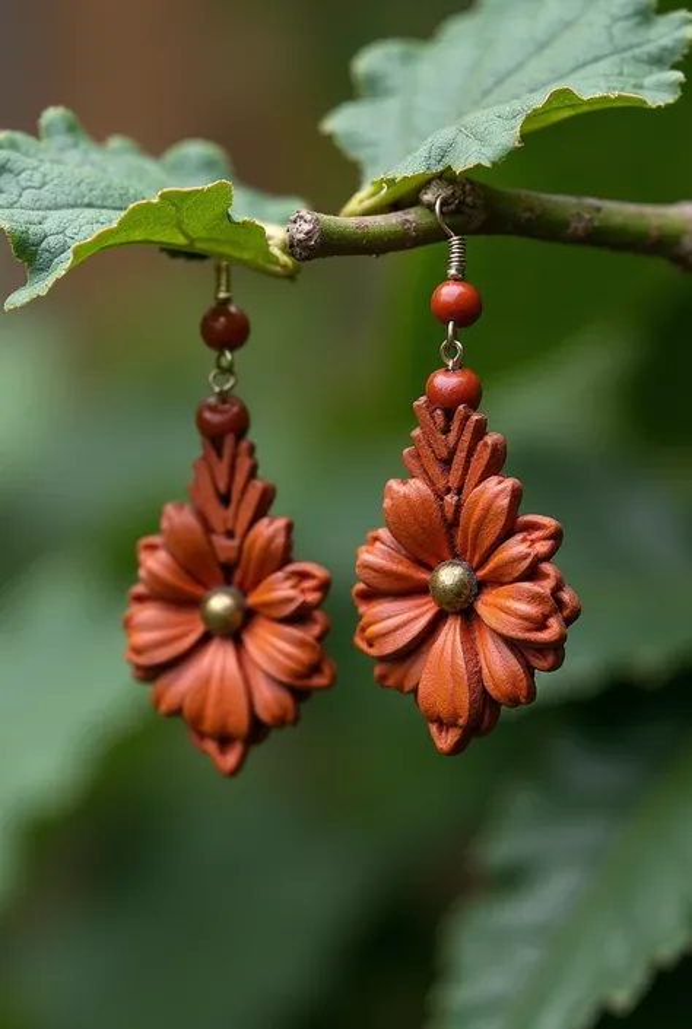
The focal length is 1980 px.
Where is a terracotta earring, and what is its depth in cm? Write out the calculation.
Pixel: (459, 556)
Opposite edges: (441, 197), (463, 749)
Apparent size = √((463 - 441)² + (749 - 197)²) = 552 px
Physical size ≈ 6.0 cm
Depth = focal length · physical size / apparent size = 1980 · 6.0 / 552 = 21.5 cm
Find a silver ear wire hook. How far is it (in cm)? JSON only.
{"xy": [453, 244], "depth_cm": 21.8}
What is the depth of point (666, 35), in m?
0.230
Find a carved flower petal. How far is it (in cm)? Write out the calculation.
Pixel: (451, 677)
Opposite edges: (450, 724), (454, 615)
Apparent size = √((454 - 450)² + (724 - 615)²) = 109 px
Physical size ≈ 1.2 cm
Depth = focal length · physical size / apparent size = 1980 · 1.2 / 109 = 21.8 cm
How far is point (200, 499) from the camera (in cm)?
24.0
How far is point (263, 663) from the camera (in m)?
0.235
